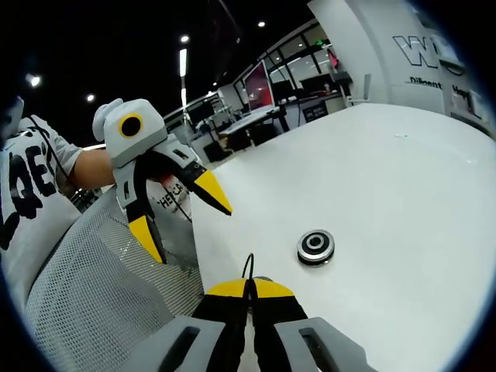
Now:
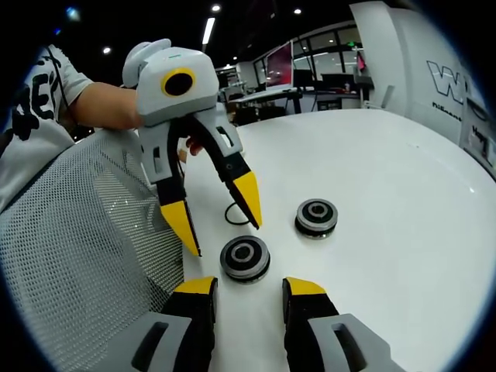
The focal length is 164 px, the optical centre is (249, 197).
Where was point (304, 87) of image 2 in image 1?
[287, 99]
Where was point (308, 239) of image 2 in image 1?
[311, 268]
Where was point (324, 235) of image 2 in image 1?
[325, 262]
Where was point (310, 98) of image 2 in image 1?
[295, 109]
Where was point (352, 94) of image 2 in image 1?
[333, 94]
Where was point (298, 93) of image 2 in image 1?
[282, 110]
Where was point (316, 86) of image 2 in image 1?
[298, 95]
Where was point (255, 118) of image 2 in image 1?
[248, 139]
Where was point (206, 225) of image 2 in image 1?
[220, 269]
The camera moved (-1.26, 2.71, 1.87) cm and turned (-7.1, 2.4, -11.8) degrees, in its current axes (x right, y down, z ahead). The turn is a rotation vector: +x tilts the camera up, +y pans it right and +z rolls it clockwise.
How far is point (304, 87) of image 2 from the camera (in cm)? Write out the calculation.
In image 1: (287, 99)
Lens distortion: too large to triangulate
Depth ≈ 192.9 cm
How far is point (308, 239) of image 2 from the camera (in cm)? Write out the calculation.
In image 1: (311, 268)
Lens distortion: too large to triangulate
Depth ≈ 14.9 cm
